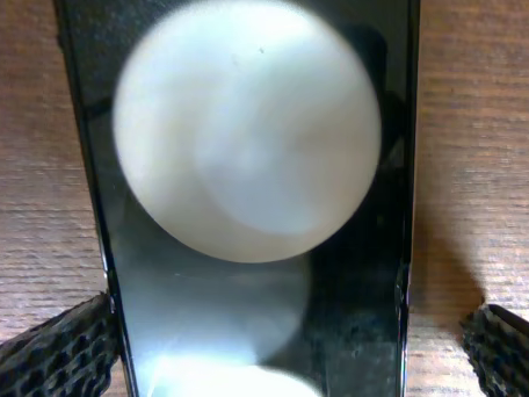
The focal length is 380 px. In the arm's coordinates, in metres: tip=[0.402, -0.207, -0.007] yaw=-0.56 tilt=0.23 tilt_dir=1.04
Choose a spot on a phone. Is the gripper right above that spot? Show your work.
Phone: at (298, 319)
Spot straight below the gripper: (299, 322)
Gap right in the picture ≈ 0.000 m
Gap up in the picture ≈ 0.002 m
Picture right, in the arm's axes = (cos(yaw), sin(yaw)) = (cos(-0.56), sin(-0.56)) = (0.847, -0.531)
Picture up, in the arm's axes = (-sin(yaw), cos(yaw)) = (0.531, 0.847)
Move = gap right × picture right + gap up × picture up = 0.000 × (0.847, -0.531) + 0.002 × (0.531, 0.847) = (0.001, 0.002) m
New position = tip + move = (0.402, -0.207) + (0.001, 0.002) = (0.403, -0.205) m
Length of the move = √(0.001² + 0.002²) = 0.002 m
Lined up (within 0.02 m)? 0.002 < 0.02, so yes
